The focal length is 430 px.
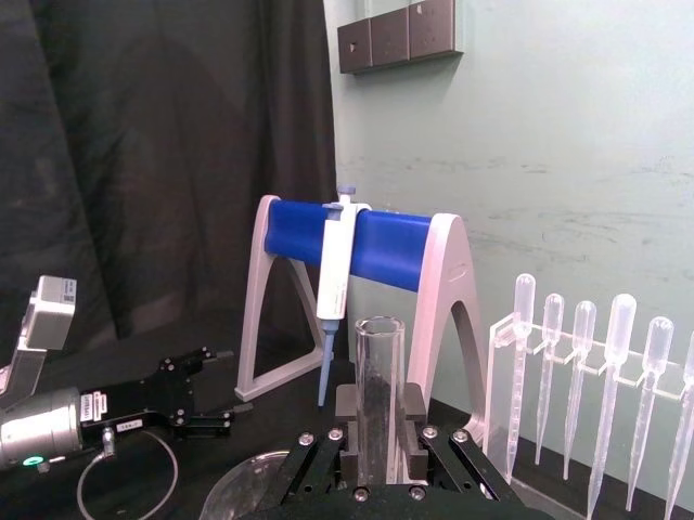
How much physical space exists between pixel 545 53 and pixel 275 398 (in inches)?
25.78

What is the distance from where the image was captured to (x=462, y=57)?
737mm

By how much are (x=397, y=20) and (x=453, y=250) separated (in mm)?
575

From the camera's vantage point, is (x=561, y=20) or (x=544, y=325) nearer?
(x=544, y=325)

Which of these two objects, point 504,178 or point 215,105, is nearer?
point 504,178

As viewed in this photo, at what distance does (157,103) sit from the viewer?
757 mm

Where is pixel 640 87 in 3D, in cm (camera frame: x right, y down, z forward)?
(40.1, -23.7, 57.7)

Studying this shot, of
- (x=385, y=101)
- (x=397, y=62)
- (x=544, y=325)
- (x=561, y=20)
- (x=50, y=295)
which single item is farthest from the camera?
(x=385, y=101)

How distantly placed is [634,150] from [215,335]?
0.748 meters

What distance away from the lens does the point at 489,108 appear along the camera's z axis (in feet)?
2.379

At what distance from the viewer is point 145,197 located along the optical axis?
30.82 inches

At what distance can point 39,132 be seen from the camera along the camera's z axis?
645mm

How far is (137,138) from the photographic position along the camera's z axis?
0.749 m

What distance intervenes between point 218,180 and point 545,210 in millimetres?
613

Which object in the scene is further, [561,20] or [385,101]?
[385,101]

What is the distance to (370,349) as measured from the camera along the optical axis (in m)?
0.137

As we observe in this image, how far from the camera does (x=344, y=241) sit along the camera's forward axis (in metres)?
0.431

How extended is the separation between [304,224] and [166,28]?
1.623 ft

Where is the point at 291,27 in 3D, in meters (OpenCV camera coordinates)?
(-0.110, -0.465, 0.845)

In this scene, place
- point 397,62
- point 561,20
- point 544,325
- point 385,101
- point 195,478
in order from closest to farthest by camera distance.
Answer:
point 544,325 < point 195,478 < point 561,20 < point 397,62 < point 385,101

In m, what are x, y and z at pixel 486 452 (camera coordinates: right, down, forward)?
(0.129, 0.176, 0.390)

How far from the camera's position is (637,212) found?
0.614m

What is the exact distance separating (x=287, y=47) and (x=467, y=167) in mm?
434
